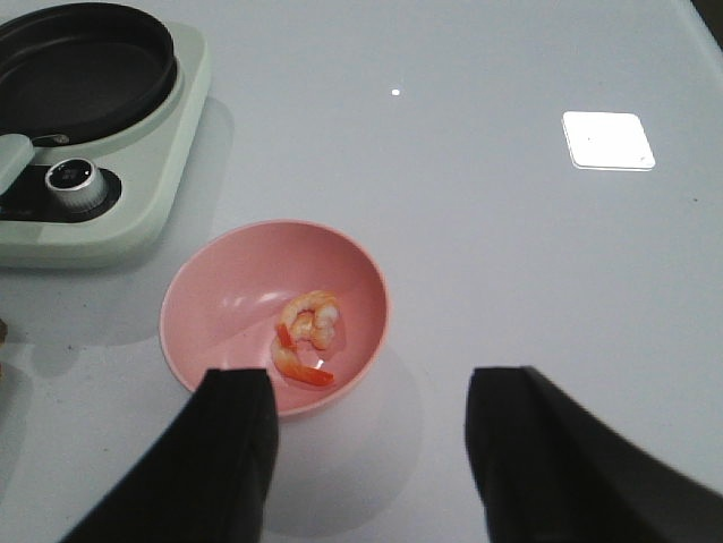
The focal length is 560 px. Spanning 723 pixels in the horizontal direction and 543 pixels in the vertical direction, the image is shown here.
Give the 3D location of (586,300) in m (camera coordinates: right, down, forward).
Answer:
(0.162, 0.021, 0.405)

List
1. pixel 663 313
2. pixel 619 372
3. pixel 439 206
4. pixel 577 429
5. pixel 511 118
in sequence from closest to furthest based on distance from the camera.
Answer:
pixel 577 429 < pixel 619 372 < pixel 663 313 < pixel 439 206 < pixel 511 118

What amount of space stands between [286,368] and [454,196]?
8.14 inches

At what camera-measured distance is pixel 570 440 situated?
8.7 centimetres

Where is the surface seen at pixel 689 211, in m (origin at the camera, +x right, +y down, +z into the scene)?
(0.266, -0.049, 0.457)

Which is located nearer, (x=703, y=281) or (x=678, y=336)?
(x=678, y=336)

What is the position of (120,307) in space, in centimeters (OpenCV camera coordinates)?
(-17.1, 2.6, 39.8)

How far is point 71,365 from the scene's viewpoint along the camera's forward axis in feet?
1.219

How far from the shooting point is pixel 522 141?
1.657 ft

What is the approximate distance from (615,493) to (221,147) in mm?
470

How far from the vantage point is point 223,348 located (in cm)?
36.8

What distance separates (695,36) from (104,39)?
1.974ft

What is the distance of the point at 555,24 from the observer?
0.617 metres

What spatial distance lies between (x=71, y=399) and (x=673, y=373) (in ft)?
1.279

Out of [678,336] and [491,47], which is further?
[491,47]

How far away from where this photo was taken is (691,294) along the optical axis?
41.0 centimetres

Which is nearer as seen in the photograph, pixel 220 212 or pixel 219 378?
pixel 219 378

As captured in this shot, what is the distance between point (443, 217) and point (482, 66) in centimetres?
21.2

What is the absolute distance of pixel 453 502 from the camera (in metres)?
0.325

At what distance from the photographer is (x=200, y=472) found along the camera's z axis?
0.271 feet

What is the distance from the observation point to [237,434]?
0.091m

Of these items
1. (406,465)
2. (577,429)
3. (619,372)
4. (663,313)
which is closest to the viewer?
(577,429)

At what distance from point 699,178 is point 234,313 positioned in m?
0.402
